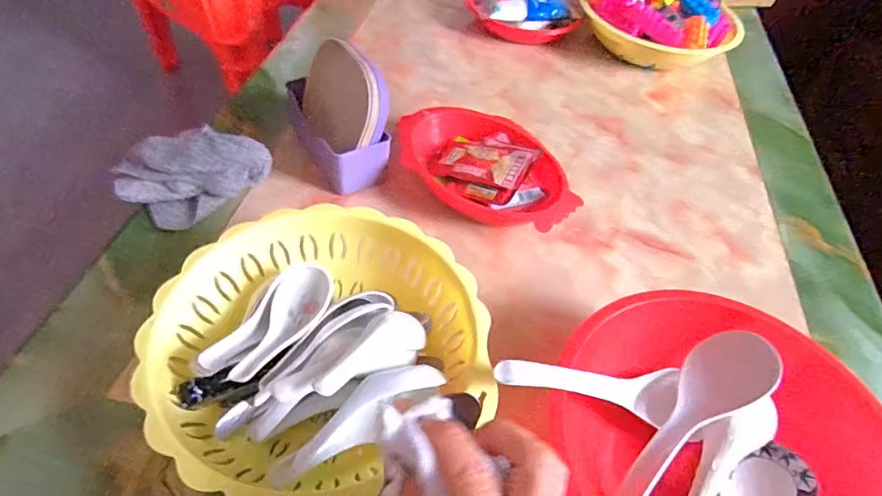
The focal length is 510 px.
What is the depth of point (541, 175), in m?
0.55
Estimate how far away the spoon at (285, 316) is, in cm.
39.3
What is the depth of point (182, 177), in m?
0.49
